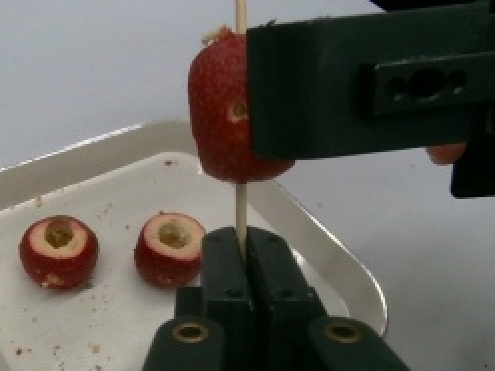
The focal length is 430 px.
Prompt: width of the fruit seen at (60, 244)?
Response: 0.028 m

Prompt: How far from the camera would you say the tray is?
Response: 0.158 m

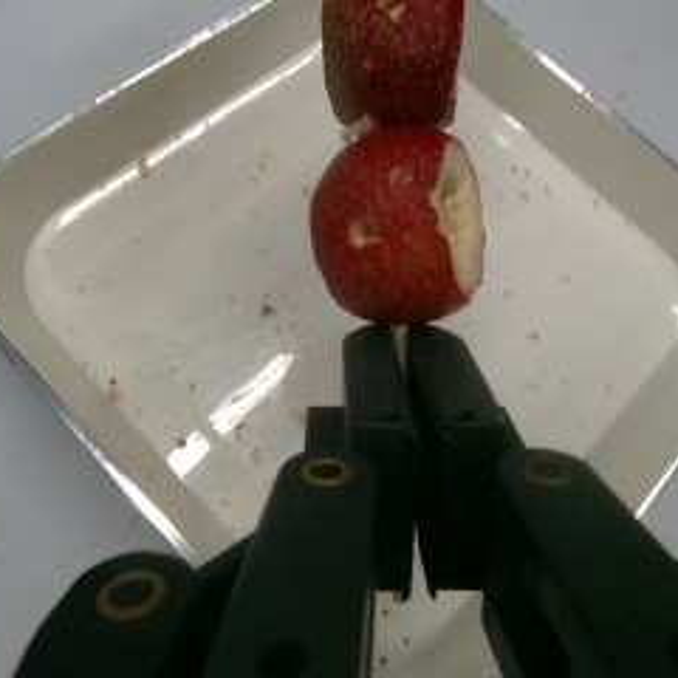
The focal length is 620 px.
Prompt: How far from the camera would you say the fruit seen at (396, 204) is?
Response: 0.088 m

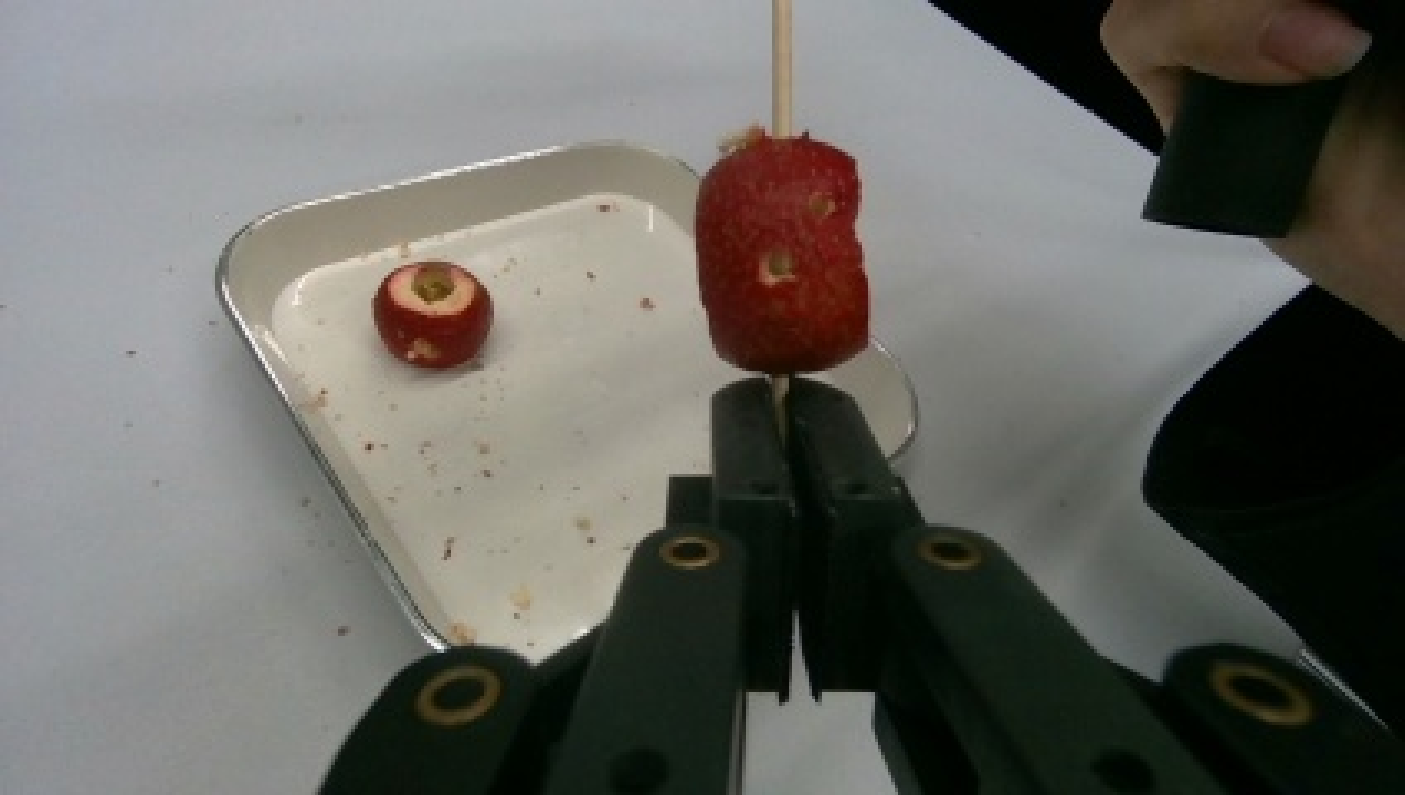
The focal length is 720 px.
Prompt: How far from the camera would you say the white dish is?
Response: 0.179 m

